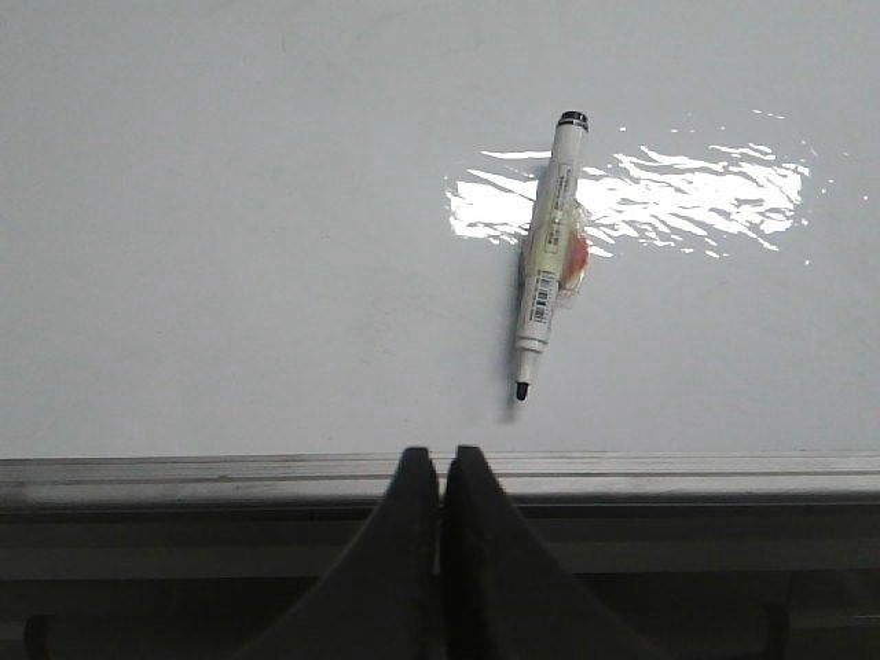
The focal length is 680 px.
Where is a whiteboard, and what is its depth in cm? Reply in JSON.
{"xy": [206, 234], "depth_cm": 32.0}
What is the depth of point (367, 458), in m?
0.290
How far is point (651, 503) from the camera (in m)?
0.291
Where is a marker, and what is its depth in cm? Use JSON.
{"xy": [547, 261], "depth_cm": 29.9}
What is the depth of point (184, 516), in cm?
27.9
